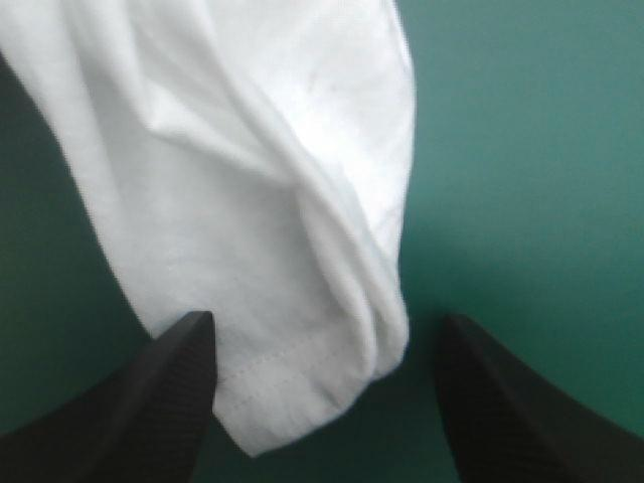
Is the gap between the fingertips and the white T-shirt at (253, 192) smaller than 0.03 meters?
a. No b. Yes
a
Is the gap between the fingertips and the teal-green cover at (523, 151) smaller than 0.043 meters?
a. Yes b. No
b
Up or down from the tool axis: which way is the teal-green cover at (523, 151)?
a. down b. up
b
